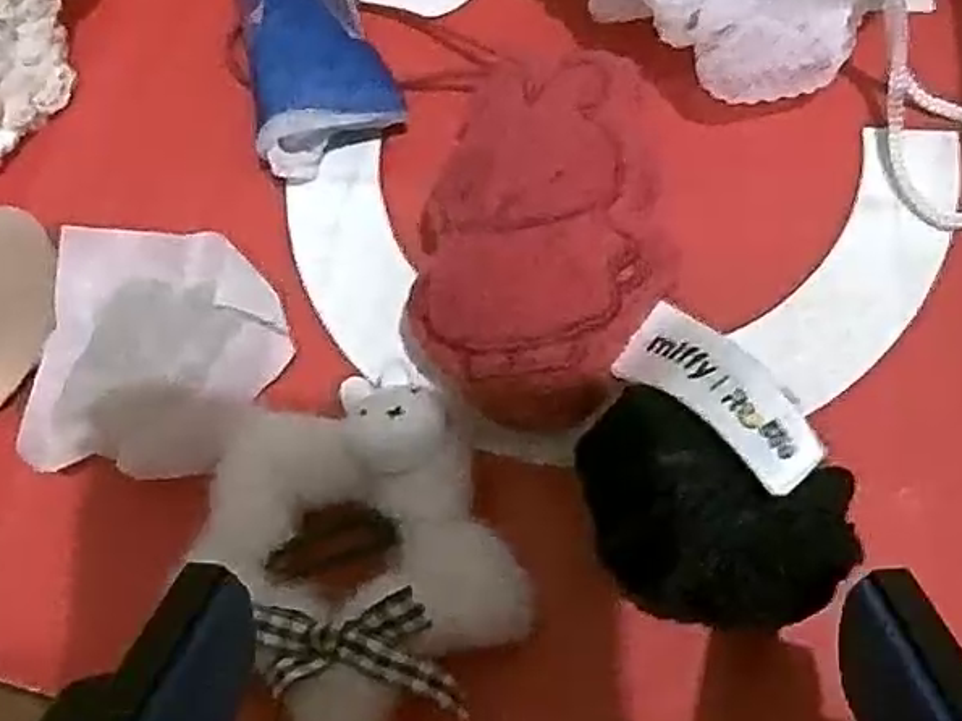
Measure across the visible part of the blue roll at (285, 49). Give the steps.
Actual span ≈ 2.6 cm
Edges: (244, 69), (356, 15)
Span in pixels = √((356 − 244)² + (69 − 15)²) = 124 px
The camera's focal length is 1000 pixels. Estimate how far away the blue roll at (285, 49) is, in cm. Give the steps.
Depth = focal length × actual span ÷ span in pixels = 1000 × 2.6 ÷ 124 = 21.0 cm
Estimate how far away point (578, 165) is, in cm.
16.0
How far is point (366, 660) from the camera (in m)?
0.144
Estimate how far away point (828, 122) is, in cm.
19.5
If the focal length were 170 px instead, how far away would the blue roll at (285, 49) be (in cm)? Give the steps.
Depth = focal length × actual span ÷ span in pixels = 170 × 2.6 ÷ 124 = 3.6 cm
